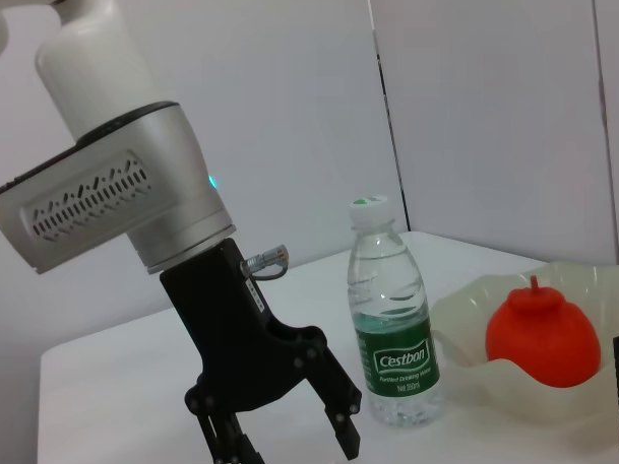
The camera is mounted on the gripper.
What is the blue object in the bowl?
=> The object in the bowl is red, not blue, and it's round with a small stub on top.
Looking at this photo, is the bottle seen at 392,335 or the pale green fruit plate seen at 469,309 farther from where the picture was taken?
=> Probably the pale green fruit plate.
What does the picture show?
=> A white and black robot arm is over a white table with a green-labelled Cestbon water bottle and a pale wavy-edged bowl holding a round red object.
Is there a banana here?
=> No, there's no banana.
